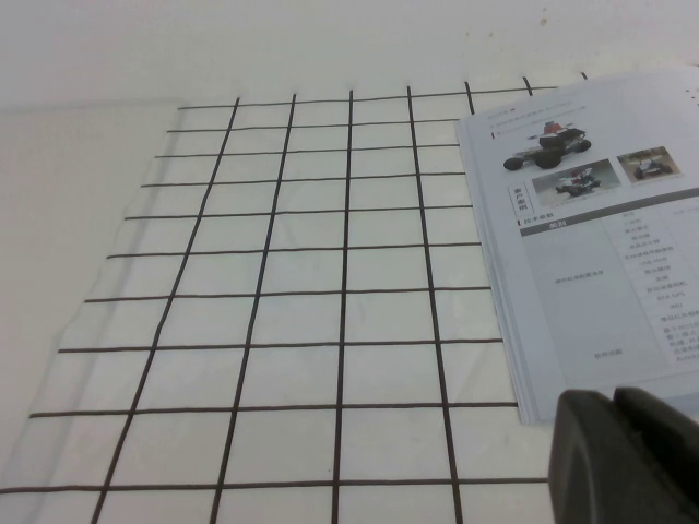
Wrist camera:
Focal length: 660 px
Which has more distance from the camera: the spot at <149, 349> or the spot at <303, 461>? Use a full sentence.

Looking at the spot at <303, 461> and the spot at <149, 349>, the one further back is the spot at <149, 349>.

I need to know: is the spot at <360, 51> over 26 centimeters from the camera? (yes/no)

yes

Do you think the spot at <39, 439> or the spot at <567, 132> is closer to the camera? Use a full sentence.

Looking at the spot at <39, 439> and the spot at <567, 132>, what sits nearer the lens is the spot at <39, 439>.

